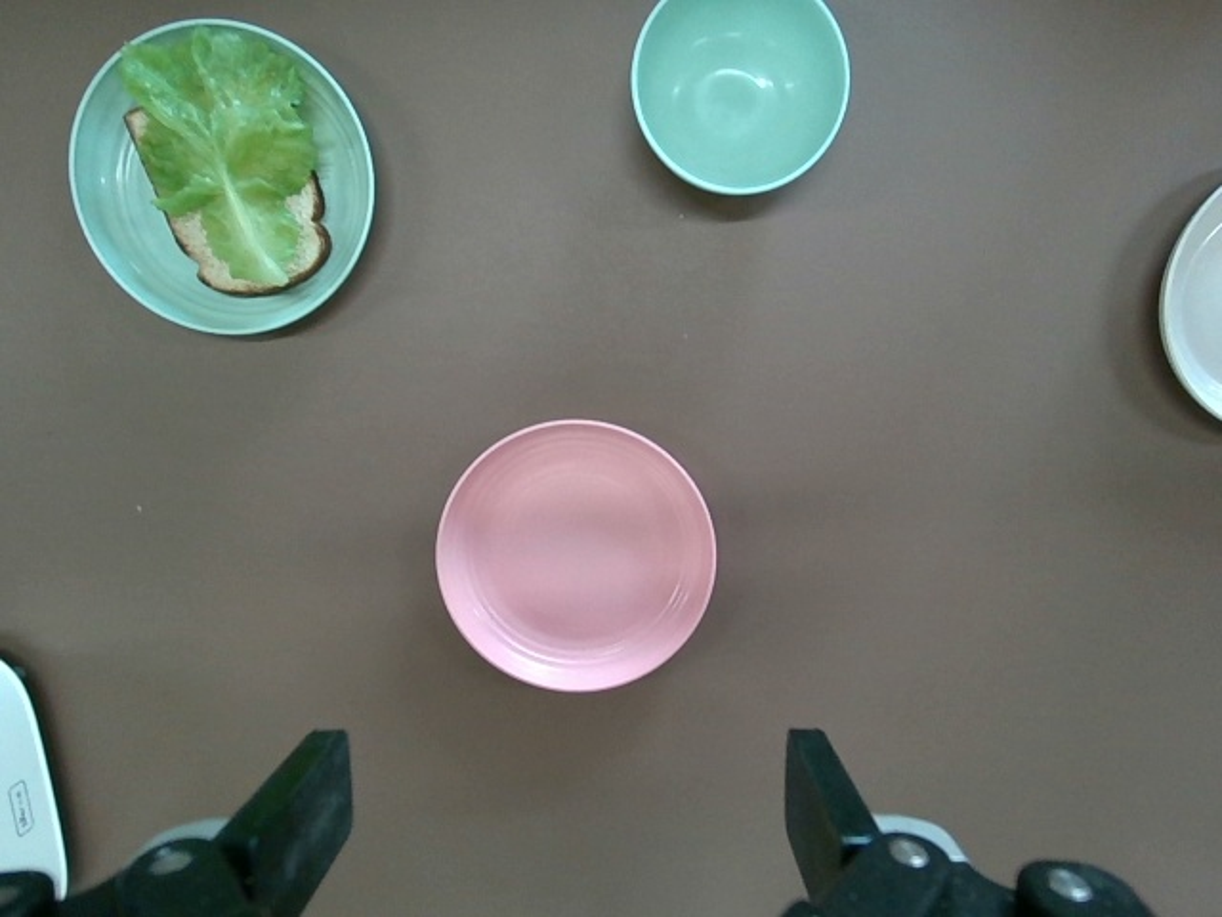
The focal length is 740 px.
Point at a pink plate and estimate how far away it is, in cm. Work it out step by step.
Location: (575, 539)
Edge pixels: (438, 555), (715, 555)
Apparent size = 715 - 438 = 277 px
Real size ≈ 19.6 cm
Distance from the camera = focal length · real size / apparent size = 740 · 19.6 / 277 = 52.4 cm
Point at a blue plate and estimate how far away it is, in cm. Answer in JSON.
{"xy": [128, 237], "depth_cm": 49.9}
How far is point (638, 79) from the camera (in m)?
0.462
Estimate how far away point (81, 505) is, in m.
0.537
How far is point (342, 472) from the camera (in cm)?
53.6
